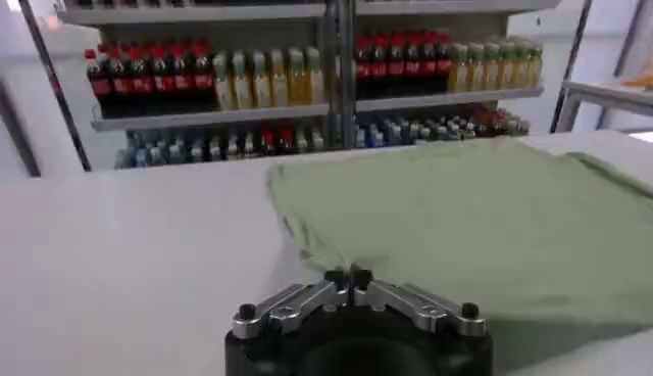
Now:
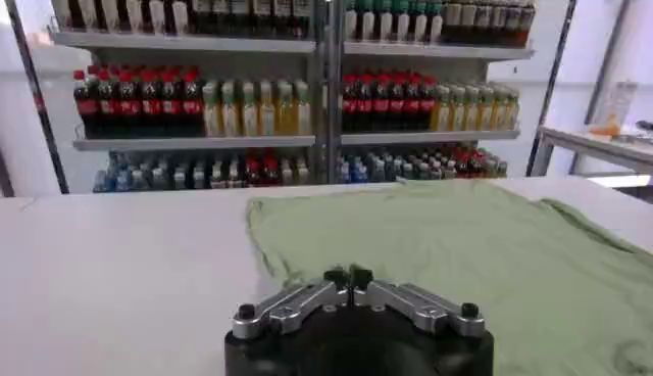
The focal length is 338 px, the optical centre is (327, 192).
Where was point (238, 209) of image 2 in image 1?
[259, 178]
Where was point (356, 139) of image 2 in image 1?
[371, 105]
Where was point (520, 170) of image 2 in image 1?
[544, 127]
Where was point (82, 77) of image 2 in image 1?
[93, 56]
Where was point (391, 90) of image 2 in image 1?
[406, 52]
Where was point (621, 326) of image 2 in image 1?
out of view
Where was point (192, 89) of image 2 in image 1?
[203, 62]
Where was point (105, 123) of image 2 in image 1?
[120, 102]
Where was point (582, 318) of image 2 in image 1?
[614, 269]
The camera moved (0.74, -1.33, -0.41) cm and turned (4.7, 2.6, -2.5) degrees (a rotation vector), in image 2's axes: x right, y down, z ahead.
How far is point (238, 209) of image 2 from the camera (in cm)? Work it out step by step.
Match in image 1: (259, 178)
Lens distortion: small
Corrected for the turn = (259, 178) rotated by (-4.7, -2.6, 2.5) degrees = (243, 202)
Parallax in y = 202 - 209 = -7 px, too small to triangulate
Depth ~ 60.0 cm
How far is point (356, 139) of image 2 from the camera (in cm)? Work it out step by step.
Match in image 1: (371, 105)
Lens distortion: small
Corrected for the turn = (371, 105) rotated by (-4.7, -2.6, 2.5) degrees = (358, 136)
Parallax in y = 136 - 139 = -3 px, too small to triangulate
Depth ~ 141.9 cm
